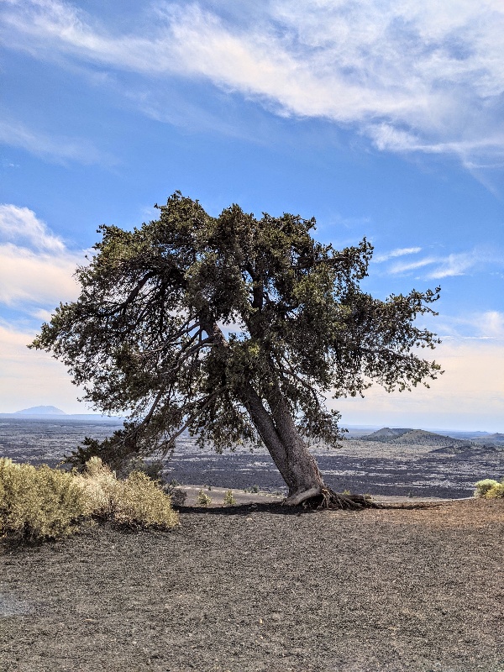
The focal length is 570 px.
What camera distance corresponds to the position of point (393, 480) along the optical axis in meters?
45.4

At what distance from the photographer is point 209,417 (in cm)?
1609

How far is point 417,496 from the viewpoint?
1321 inches

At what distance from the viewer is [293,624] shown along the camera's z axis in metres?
5.86

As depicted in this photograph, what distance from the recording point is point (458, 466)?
197 ft

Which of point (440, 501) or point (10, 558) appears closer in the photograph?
point (10, 558)

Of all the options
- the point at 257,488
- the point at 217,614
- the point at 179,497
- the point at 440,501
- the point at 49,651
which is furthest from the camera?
the point at 257,488

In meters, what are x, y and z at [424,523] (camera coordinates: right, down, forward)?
(3.56, 3.87, 11.66)

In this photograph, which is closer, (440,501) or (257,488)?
(440,501)

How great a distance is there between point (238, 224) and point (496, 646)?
35.8ft

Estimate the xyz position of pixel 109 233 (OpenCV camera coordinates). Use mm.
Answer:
(-3993, -2862, 15867)

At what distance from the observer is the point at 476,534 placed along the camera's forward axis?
1053cm

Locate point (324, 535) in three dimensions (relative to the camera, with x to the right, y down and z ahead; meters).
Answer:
(1.32, 3.61, 10.25)

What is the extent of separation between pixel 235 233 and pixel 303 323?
2.85 m

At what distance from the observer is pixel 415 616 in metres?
6.11

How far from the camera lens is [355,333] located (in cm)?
1544

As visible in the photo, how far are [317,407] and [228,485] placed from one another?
24.0 metres

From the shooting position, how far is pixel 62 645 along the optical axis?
211 inches

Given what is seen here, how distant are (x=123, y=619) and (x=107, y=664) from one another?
1.07 m

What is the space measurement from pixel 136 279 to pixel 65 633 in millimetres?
10641

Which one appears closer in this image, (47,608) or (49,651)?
(49,651)

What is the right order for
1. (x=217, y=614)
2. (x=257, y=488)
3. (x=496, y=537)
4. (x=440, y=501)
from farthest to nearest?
(x=257, y=488)
(x=440, y=501)
(x=496, y=537)
(x=217, y=614)

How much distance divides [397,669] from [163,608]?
107 inches
